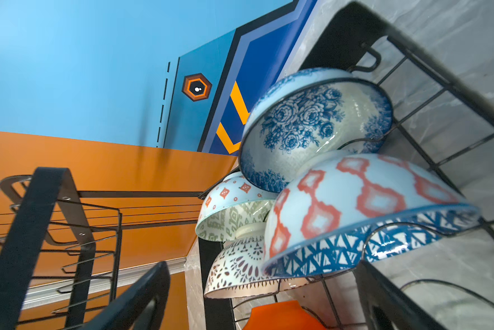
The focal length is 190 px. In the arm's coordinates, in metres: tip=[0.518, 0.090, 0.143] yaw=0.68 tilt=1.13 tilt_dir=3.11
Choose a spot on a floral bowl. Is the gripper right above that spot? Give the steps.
Floral bowl: pixel (321, 109)
Where the gripper would land: (371, 242)
Offset right in the picture: about -0.024 m
Offset up in the picture: about 0.110 m
Picture right, in the arm's axes = (cos(yaw), sin(yaw)) = (cos(0.68), sin(0.68)) = (0.778, 0.629)
Picture up, in the arm's axes = (-sin(yaw), cos(yaw)) = (-0.629, 0.778)
Move = offset right * picture right + offset up * picture up = -0.024 * (0.778, 0.629) + 0.110 * (-0.629, 0.778) = (-0.088, 0.070) m
New position = tip + move = (0.518, 0.090) + (-0.088, 0.070) = (0.430, 0.160) m
Length of the move = sqrt((-0.088)^2 + 0.070^2) = 0.112 m
Lined up (within 0.02 m)? 0.112 >= 0.02, so no
